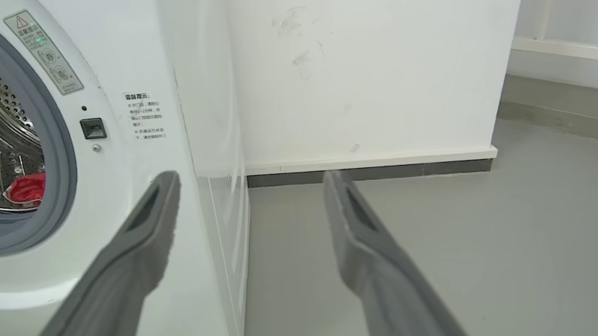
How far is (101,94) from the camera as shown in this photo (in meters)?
0.327

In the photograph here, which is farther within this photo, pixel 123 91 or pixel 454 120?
pixel 454 120

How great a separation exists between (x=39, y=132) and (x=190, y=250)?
0.670ft

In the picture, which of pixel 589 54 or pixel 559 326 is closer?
pixel 559 326

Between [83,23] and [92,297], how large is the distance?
0.948 feet

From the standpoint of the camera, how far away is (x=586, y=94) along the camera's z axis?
54.02 inches

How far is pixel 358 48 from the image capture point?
0.905 metres

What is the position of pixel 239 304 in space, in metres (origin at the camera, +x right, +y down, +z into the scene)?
(-0.102, 0.230, 0.616)

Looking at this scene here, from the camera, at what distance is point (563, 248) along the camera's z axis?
0.849 m

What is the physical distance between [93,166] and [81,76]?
0.327ft

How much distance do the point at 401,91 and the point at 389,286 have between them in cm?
94.9

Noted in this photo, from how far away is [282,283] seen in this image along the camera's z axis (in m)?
0.785

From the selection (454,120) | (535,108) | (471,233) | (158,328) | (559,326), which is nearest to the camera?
(158,328)

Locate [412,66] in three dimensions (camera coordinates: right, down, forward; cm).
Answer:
(27.1, -24.9, 94.0)

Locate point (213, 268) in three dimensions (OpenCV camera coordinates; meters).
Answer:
(-0.103, 0.121, 0.434)

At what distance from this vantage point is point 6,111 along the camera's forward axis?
0.724 m

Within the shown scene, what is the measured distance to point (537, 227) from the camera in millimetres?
906

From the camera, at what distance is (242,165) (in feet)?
2.735

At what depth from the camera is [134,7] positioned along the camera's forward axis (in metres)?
0.275

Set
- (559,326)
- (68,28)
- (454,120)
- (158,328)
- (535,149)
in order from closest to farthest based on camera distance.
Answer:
1. (68,28)
2. (158,328)
3. (559,326)
4. (454,120)
5. (535,149)

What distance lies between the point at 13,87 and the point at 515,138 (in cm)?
133.1

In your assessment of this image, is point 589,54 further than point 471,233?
Yes

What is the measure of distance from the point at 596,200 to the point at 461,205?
31.7 centimetres
